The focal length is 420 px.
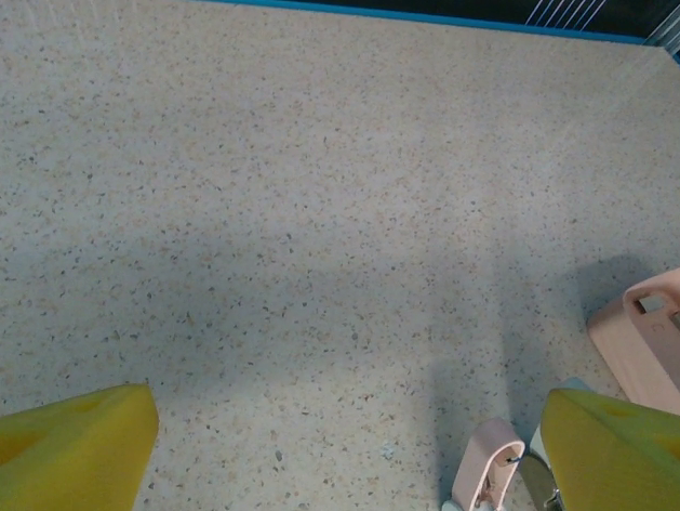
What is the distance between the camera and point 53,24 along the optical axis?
33.6 centimetres

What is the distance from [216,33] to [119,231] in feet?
0.73

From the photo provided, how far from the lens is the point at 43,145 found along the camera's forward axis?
0.28 m

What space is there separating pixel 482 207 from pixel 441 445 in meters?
0.20

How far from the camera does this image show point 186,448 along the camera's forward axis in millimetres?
220

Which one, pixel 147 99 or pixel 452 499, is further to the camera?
pixel 147 99

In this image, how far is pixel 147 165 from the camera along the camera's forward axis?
0.30 m

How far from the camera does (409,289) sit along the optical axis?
306mm

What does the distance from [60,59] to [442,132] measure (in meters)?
0.33

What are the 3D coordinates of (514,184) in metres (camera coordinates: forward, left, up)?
(0.394, -0.164, 0.067)

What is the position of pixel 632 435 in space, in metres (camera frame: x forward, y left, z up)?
(0.067, -0.047, -0.029)

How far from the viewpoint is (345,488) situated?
0.759 feet

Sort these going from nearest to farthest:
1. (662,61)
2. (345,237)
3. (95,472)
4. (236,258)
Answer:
(95,472) < (236,258) < (345,237) < (662,61)

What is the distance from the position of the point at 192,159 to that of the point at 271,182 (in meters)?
0.06

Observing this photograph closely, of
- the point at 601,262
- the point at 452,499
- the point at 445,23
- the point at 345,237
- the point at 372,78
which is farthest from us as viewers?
the point at 445,23

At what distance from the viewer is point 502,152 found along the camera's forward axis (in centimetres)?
41.3

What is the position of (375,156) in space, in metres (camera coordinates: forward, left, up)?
(0.362, -0.031, 0.085)

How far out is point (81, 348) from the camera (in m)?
0.23

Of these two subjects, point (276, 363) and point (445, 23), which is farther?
point (445, 23)

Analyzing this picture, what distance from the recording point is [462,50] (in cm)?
48.5

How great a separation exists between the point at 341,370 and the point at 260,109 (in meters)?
0.22

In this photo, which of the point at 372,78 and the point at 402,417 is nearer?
the point at 402,417

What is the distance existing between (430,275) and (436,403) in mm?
93
